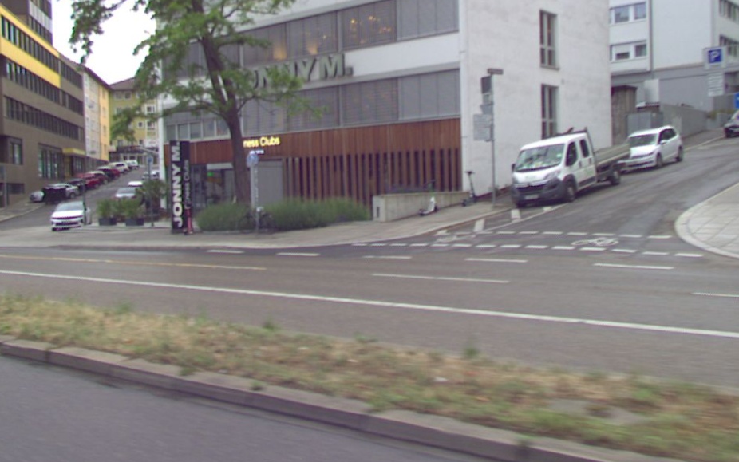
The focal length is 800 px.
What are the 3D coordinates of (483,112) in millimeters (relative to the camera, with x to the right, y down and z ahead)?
(4003, -4101, 28524)

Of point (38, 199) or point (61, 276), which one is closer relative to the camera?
point (61, 276)

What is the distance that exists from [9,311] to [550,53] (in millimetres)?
32236

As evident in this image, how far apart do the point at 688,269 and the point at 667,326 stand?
21.9ft

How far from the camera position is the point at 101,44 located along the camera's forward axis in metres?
34.1

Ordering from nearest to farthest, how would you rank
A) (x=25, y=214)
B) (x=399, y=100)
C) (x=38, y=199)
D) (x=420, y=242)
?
(x=420, y=242) < (x=399, y=100) < (x=25, y=214) < (x=38, y=199)

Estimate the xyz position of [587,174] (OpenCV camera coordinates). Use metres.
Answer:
(7.70, -1.98, 28.78)

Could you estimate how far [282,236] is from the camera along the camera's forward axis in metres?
27.5

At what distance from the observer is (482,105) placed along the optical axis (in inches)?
1277

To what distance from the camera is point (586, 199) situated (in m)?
27.7

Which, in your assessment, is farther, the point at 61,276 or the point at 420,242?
the point at 420,242

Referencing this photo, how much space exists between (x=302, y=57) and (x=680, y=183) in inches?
688

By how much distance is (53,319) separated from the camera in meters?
9.13

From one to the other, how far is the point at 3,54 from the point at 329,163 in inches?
1732

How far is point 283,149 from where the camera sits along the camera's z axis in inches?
1493

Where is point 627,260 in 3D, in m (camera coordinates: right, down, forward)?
(5.30, 0.57, 16.89)

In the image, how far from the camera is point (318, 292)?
42.3ft

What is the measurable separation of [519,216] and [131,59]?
13717 millimetres

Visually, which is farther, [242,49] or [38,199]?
[38,199]

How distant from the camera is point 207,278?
1594 centimetres

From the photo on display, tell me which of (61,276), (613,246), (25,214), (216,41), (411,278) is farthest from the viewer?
(25,214)

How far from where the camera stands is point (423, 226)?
26.1 metres

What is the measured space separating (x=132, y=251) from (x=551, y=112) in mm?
21255
